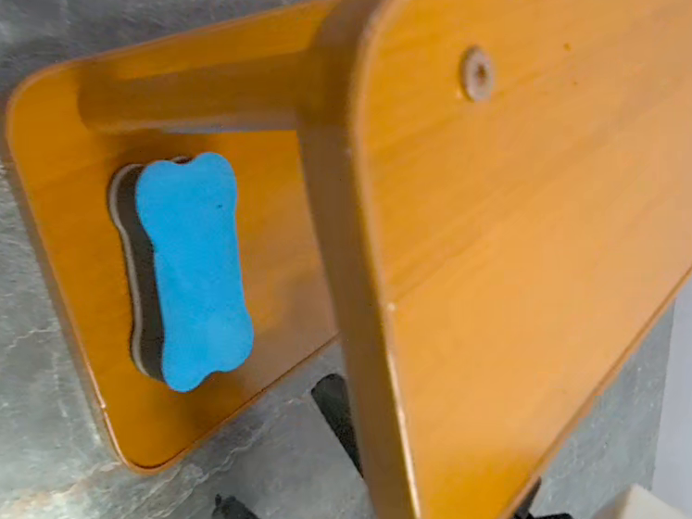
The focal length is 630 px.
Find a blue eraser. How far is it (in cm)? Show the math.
Position in the image: (170, 202)
Edges: (168, 162), (202, 380)
Apparent span = sqrt((202 - 168)**2 + (380 - 162)**2) = 221 px
Real span ~ 6.9 cm
Depth = focal length * real span / apparent span = 630 * 6.9 / 221 = 19.7 cm
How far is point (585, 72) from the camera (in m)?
0.128
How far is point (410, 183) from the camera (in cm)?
9.2
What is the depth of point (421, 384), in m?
0.099
